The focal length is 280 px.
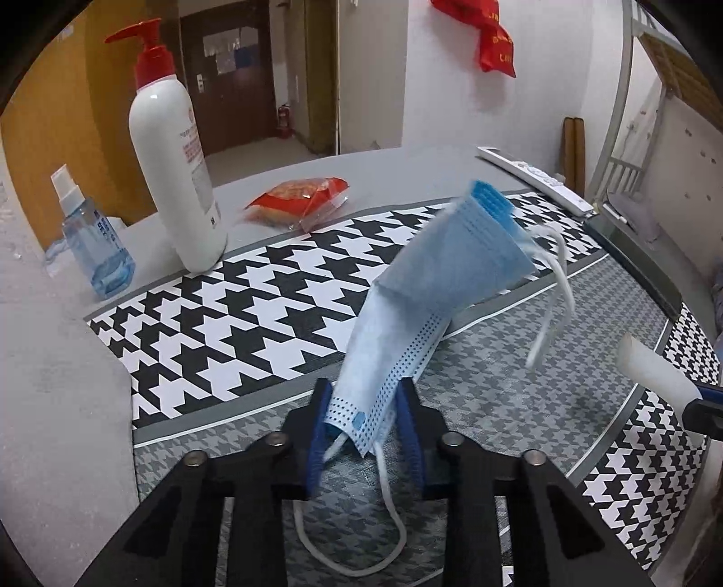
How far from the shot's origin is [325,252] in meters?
0.19

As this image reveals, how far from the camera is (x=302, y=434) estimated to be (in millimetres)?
83

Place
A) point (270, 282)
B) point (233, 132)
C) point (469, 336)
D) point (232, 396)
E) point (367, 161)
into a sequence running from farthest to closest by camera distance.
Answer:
1. point (233, 132)
2. point (367, 161)
3. point (270, 282)
4. point (469, 336)
5. point (232, 396)

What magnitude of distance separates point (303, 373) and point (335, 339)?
0.084 feet

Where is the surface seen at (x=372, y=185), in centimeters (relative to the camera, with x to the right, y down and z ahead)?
(0.9, -13.3, 26.4)

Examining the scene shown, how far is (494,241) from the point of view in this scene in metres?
0.08

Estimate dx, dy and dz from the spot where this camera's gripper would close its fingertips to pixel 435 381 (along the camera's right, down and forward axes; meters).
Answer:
(0.036, -0.001, 0.003)

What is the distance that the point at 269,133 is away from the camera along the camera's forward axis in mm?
2834

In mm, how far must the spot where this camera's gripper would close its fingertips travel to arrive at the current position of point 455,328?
63

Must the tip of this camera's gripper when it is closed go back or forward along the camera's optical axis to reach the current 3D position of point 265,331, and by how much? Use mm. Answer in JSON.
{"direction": "forward", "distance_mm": 22}

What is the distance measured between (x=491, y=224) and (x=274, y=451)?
0.308 feet

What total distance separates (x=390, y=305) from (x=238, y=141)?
12.244 ft

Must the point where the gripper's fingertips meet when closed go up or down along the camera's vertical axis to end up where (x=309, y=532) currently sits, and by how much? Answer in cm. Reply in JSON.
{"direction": "down", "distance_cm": 5.5}

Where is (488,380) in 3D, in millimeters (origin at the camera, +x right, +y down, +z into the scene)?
(65, 35, 132)

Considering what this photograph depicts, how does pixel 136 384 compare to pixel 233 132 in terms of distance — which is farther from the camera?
pixel 233 132

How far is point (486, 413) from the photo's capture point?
0.396 ft

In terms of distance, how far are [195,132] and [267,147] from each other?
3175 mm

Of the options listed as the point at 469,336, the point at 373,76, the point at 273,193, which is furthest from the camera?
the point at 373,76

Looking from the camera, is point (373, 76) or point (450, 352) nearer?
point (450, 352)

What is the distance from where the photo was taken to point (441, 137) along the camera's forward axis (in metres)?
1.10

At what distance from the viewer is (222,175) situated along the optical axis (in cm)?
215.7

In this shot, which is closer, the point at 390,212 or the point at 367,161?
the point at 390,212

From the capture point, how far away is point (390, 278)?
0.13 metres

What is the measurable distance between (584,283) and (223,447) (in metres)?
0.28

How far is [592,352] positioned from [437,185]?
0.22m

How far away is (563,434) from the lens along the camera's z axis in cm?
10.9

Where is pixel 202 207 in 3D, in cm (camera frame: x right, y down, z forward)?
(-10.9, -7.3, 15.6)
